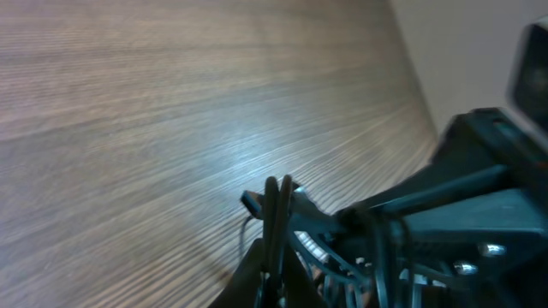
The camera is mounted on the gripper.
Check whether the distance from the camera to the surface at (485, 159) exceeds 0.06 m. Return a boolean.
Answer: True
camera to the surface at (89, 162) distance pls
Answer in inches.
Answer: 8.5 in.
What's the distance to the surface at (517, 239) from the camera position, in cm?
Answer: 10.9 cm.
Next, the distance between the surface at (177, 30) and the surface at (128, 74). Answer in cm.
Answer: 8.0 cm.
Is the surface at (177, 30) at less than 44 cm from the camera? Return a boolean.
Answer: True
